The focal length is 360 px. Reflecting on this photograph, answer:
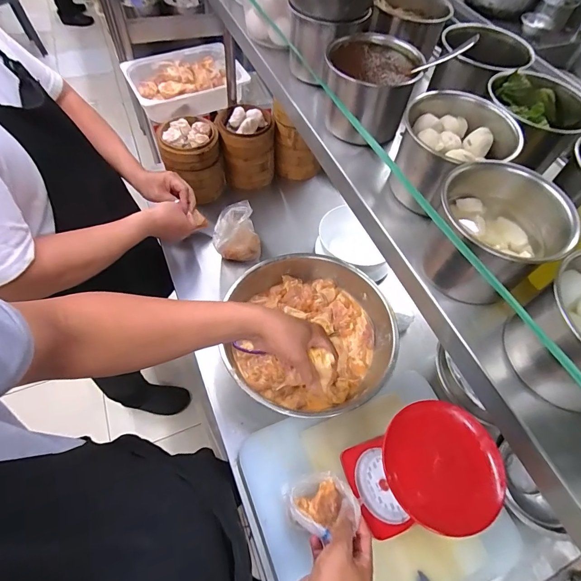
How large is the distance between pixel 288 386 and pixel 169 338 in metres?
0.288

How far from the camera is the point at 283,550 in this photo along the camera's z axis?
1.852 feet

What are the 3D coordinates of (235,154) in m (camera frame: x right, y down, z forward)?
(-0.141, -0.353, 0.935)

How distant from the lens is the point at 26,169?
1.886 ft

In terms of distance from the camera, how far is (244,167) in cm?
97.1

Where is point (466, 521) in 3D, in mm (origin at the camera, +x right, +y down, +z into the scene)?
(227, 298, 467)

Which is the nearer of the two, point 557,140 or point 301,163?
point 557,140

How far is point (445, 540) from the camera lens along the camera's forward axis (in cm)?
58.6

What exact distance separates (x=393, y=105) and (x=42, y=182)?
57.4 centimetres

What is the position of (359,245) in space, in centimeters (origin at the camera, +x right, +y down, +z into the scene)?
(17.3, -11.5, 91.4)

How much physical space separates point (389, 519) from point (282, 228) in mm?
744

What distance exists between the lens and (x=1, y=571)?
0.608 ft

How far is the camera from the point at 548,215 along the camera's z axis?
0.327 meters

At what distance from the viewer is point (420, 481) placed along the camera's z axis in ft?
1.630

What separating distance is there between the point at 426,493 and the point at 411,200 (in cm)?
39.0

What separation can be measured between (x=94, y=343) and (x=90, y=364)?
0.096ft

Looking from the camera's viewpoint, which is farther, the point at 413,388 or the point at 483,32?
the point at 413,388

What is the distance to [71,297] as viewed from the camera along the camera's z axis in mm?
419

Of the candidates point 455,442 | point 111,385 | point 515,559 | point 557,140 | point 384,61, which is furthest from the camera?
point 111,385

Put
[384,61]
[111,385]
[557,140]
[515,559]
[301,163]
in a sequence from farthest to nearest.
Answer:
[111,385] > [301,163] > [515,559] > [384,61] > [557,140]

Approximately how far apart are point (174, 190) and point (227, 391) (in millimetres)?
464

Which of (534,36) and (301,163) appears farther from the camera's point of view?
(534,36)

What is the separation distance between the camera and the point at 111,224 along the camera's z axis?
27.24 inches
